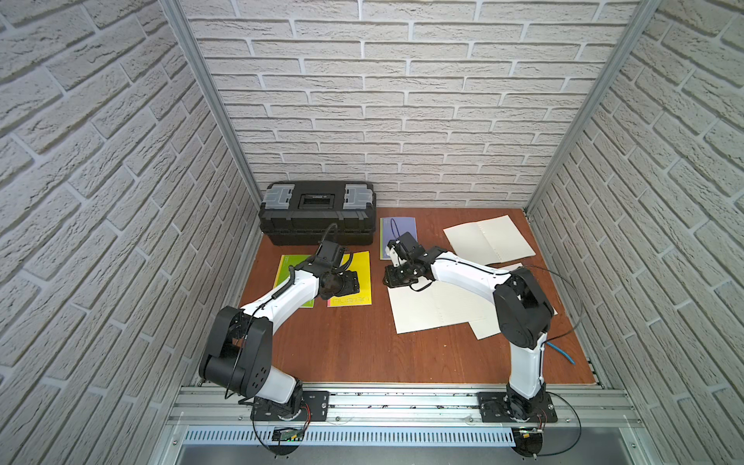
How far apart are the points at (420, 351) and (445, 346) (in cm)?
8.1
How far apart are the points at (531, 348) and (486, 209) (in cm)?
80.3
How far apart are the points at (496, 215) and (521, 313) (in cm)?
79.7
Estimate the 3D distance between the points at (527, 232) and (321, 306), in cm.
86.5
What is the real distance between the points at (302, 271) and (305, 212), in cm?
39.1
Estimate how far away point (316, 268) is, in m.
0.65
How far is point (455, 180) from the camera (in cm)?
116.5
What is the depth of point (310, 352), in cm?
85.6
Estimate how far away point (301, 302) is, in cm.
58.3
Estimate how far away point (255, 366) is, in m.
0.43
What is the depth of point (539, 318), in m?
0.53
